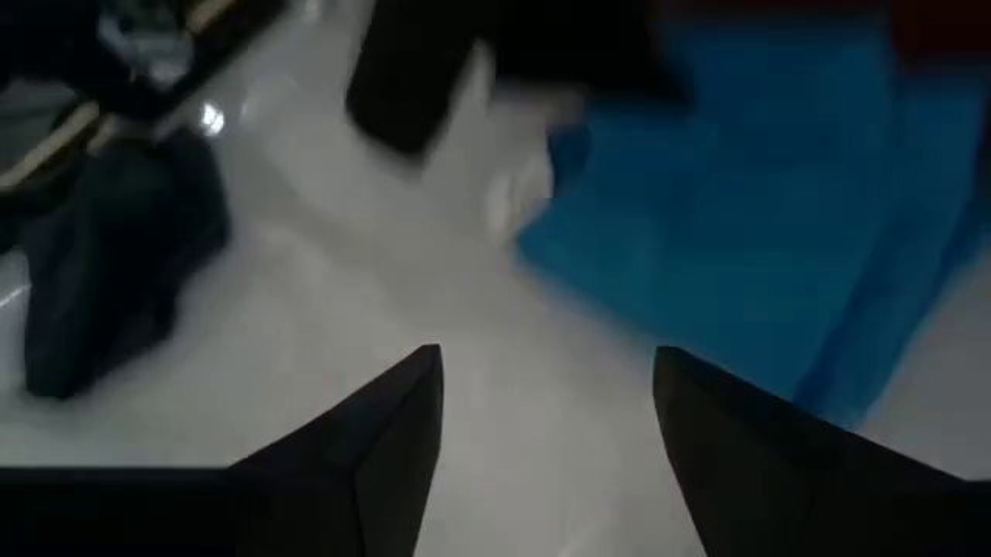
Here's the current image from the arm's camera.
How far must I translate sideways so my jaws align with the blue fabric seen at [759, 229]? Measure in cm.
Right 10.4 centimetres.
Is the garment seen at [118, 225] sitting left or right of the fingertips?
Left.
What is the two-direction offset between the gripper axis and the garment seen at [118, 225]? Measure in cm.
Left 27.4 centimetres and down 2.9 centimetres.
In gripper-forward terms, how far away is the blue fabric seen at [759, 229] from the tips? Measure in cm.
11.9 centimetres.
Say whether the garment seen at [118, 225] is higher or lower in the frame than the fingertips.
Higher.
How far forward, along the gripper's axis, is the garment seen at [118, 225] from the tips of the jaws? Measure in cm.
23.9 centimetres.
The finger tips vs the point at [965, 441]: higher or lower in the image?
Higher.
